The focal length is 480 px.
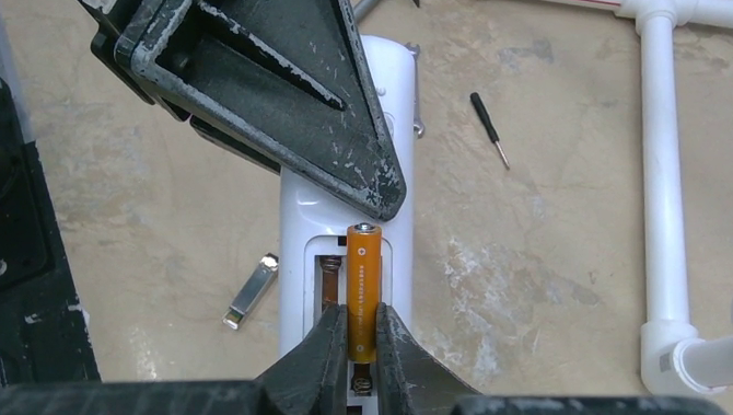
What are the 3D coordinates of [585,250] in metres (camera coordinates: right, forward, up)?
(0.169, 0.362, -0.033)

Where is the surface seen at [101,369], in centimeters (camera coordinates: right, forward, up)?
(-18.3, 32.1, -11.2)

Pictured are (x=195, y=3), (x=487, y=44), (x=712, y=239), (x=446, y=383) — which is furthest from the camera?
(x=487, y=44)

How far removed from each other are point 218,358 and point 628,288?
30.2 centimetres

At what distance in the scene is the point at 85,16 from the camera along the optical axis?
0.488 meters

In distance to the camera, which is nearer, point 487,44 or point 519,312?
point 519,312

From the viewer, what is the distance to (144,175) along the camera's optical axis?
0.397m

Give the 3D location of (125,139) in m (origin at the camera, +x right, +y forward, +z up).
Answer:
(-0.209, 0.415, 0.059)

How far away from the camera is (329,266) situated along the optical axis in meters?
0.152

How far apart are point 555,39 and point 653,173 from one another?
172 mm

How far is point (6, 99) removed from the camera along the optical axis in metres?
0.429

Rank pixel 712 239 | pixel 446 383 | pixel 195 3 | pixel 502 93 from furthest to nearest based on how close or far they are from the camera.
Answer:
pixel 502 93, pixel 712 239, pixel 195 3, pixel 446 383

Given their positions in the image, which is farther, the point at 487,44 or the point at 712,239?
the point at 487,44

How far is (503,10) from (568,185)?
20.9 centimetres

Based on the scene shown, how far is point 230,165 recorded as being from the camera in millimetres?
401

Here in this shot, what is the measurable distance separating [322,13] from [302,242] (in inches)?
2.72

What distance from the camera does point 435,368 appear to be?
0.090 m

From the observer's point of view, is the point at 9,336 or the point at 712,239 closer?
the point at 9,336

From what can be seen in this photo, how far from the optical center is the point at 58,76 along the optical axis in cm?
45.1

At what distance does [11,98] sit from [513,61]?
18.31 inches

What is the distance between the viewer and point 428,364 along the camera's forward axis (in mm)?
92

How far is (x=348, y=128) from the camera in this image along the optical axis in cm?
14.4

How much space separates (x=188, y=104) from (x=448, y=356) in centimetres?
25.6
